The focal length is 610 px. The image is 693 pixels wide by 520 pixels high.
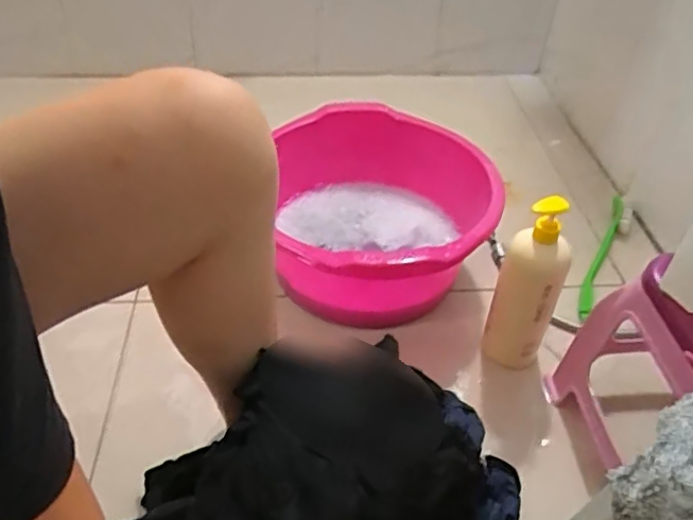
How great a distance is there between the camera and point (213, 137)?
404 mm

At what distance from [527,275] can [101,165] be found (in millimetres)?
563

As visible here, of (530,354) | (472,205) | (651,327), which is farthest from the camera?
(472,205)

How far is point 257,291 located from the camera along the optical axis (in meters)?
0.504

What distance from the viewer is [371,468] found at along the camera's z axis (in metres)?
0.498

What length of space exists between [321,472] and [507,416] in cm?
51.8

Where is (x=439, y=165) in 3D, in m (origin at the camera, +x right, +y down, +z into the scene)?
(0.157, -0.159, 1.016)

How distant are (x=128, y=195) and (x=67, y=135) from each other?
52mm

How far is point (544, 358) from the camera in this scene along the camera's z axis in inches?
35.72

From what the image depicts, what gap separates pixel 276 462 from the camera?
0.475 metres

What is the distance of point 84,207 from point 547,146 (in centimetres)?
113.9

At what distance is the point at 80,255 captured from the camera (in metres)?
0.407

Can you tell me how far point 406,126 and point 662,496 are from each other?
0.899 m

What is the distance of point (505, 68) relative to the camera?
1493 mm

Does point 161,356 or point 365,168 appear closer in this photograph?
point 161,356

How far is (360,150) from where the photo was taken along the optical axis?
41.88 inches

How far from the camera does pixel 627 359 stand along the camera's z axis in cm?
83.5

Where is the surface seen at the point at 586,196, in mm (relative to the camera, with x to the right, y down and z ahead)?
(519, -137, 1309)

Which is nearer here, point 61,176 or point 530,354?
point 61,176

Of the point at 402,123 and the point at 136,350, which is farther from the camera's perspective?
the point at 402,123

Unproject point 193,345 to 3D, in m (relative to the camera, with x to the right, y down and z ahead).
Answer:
(-0.135, 0.075, 0.534)

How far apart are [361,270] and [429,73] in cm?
92.9

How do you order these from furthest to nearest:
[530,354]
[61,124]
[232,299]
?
[530,354]
[232,299]
[61,124]
